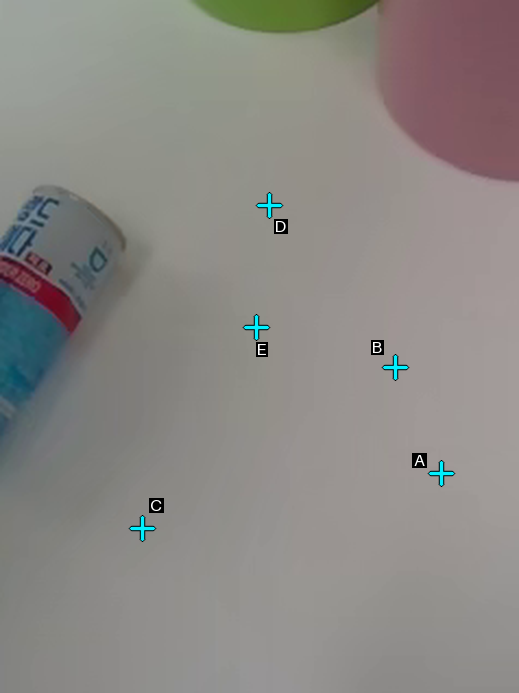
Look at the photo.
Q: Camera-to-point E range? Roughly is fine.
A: About 41 cm
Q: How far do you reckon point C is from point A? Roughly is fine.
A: About 13 cm
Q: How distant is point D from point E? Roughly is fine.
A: About 7 cm
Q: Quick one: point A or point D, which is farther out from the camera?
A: Point D
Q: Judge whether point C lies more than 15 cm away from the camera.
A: Yes
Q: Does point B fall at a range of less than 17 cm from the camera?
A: No
